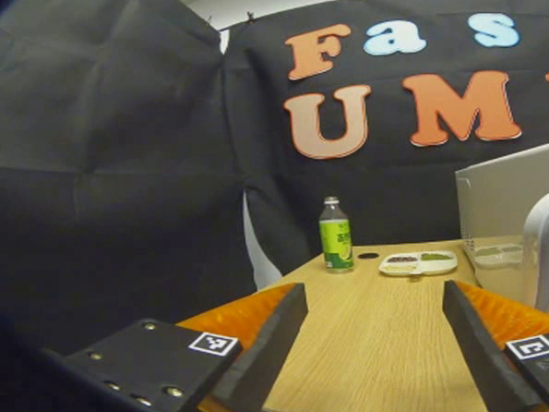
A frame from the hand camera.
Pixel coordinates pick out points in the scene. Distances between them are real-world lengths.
**Question:** how far apart the spot at (201, 345) and the spot at (234, 6)
No need to be exact. Reply in plain English.
**Answer:** I'd say 213 cm.

**Question:** how far apart the spot at (422, 8) and the spot at (484, 316)
No need to be exact. Reply in plain English.
**Answer:** I'd say 127 cm.

**Question:** how far apart the spot at (382, 130) and the spot at (433, 296)
No need to be exact. Reply in plain English.
**Answer:** I'd say 70 cm.

**Question:** Quick one: depth of the spot at (212, 287)? No need to be exact. Reply in plain English.
**Answer:** It's about 96 cm away.

**Question:** How far from the camera would you say the spot at (484, 316) is? No need to be exact. Reply in plain English.
**Answer:** Roughly 9 cm from the viewpoint.

**Question:** the depth at the spot at (422, 8)? No need to be exact. Reply in plain English.
**Answer:** The depth is 81 cm.

